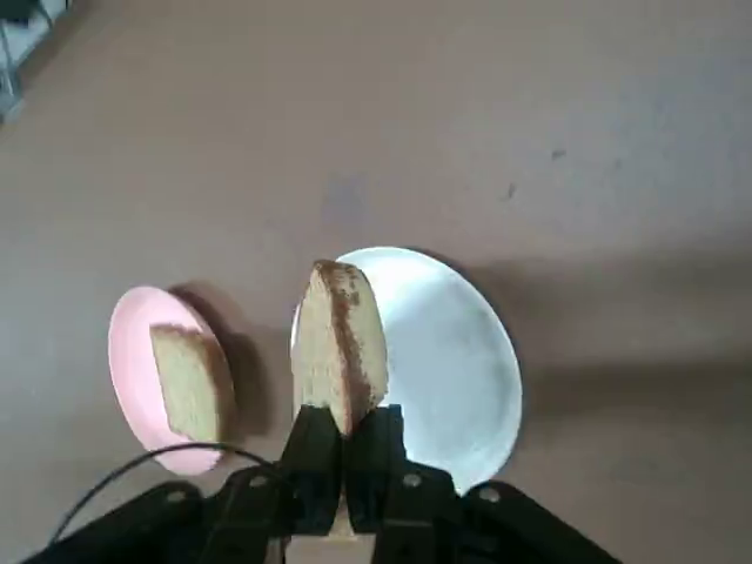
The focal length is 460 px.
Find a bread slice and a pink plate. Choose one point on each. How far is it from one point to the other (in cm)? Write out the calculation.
Bread slice: pixel (189, 357), depth ≈ 40.1 cm
Pink plate: pixel (145, 306), depth ≈ 48.2 cm
Difference across the image ≈ 9.2 cm
Depth difference = 48.2 - 40.1 = 8.1 cm
Distance = sqrt(difference across the image^2 + depth difference^2) = sqrt(9.2^2 + 8.1^2) = 12.3 cm
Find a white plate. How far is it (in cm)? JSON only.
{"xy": [455, 384], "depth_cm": 31.1}
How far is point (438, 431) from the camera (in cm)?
32.4
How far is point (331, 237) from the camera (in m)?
0.353
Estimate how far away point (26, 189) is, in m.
0.619
